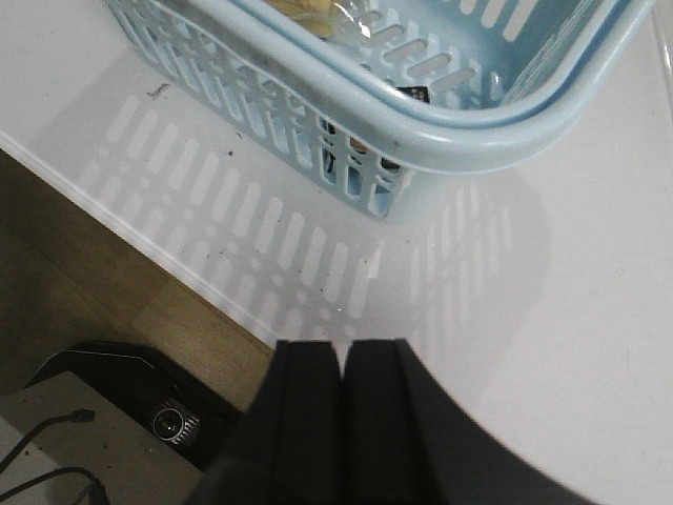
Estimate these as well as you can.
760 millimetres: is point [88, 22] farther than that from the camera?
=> No.
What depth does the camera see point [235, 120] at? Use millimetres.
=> 376 millimetres.
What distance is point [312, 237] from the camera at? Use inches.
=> 14.4 inches.
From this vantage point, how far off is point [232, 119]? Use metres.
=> 0.377 metres.
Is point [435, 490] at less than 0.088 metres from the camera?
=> Yes.
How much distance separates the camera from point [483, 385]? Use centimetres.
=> 34.2 centimetres.
